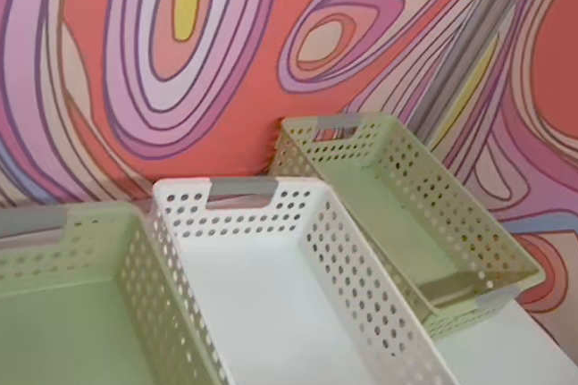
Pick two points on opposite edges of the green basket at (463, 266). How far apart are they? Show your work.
Actual span ≈ 31.1 cm
Edge pixels: (308, 117), (496, 311)
Span in pixels = √((496 - 308)² + (311 - 117)²) = 270 px
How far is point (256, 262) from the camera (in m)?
0.656
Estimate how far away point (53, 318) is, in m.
0.517
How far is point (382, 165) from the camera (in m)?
0.868
